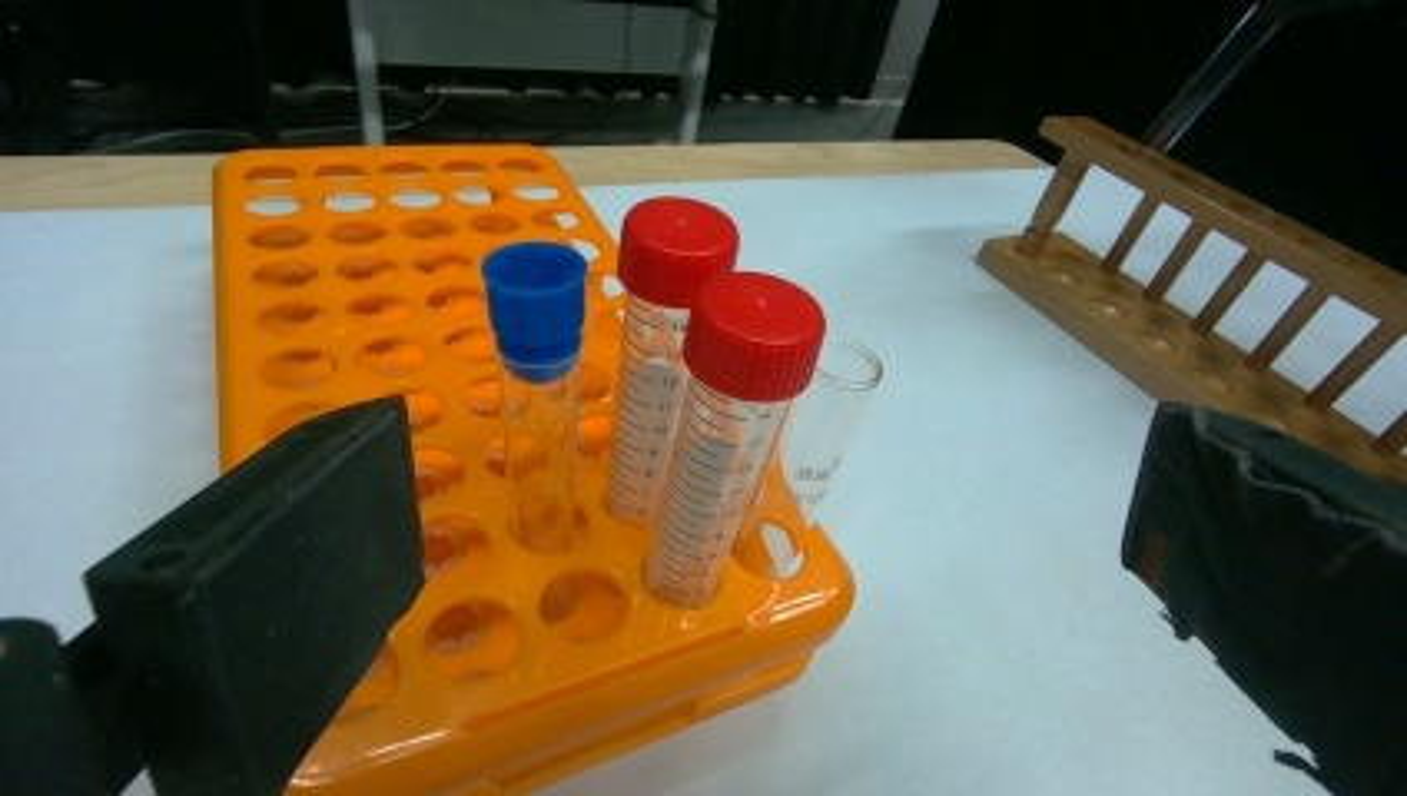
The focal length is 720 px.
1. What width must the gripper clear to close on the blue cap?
1.5 centimetres.
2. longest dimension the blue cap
2.3 centimetres.
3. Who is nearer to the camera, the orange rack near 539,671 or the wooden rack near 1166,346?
The orange rack.
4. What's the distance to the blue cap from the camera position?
11.5 centimetres.
